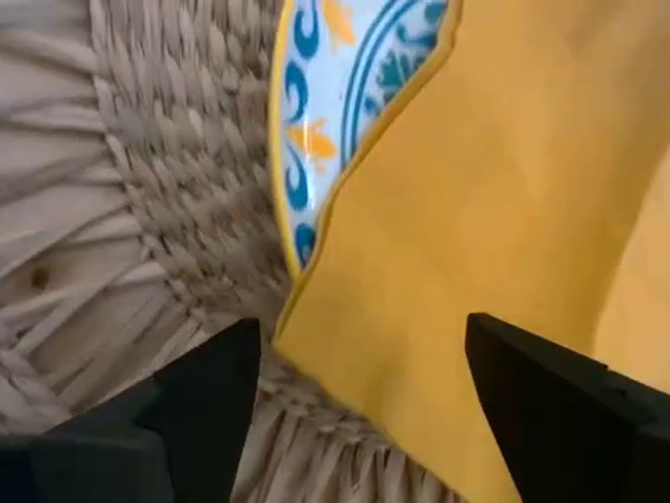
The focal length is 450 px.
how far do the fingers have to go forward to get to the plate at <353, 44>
The plate at <353, 44> is 1.7 inches ahead.
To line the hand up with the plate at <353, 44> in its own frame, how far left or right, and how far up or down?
It's 0.1 inches left and 2.7 inches up in the gripper's frame.
